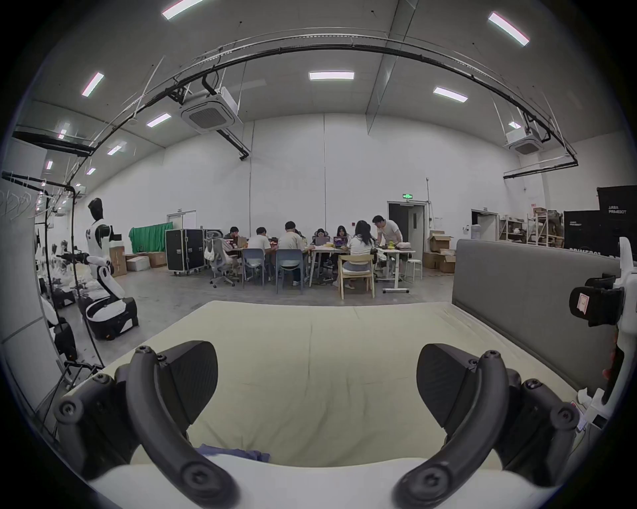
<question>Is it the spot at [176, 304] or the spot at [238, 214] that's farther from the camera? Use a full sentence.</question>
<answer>Of the spot at [176, 304] and the spot at [238, 214], the one sitting further away is the spot at [238, 214].</answer>
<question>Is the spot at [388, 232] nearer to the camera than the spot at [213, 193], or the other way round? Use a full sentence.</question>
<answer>Comparing the spot at [213, 193] and the spot at [388, 232], the smaller distance from the camera belongs to the spot at [388, 232].</answer>
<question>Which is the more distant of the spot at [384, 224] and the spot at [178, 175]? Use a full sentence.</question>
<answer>Of the two, the spot at [384, 224] and the spot at [178, 175], the farther is the spot at [178, 175].</answer>
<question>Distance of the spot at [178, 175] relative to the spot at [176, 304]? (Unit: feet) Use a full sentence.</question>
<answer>Taking depth into account, the spot at [176, 304] and the spot at [178, 175] are 20.9 feet apart.</answer>
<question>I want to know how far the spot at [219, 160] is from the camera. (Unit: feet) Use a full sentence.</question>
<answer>The camera is separated from the spot at [219, 160] by 19.0 feet.</answer>
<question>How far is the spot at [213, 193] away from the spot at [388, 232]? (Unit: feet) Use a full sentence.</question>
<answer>The Euclidean distance from the spot at [213, 193] to the spot at [388, 232] measures 19.6 feet.</answer>
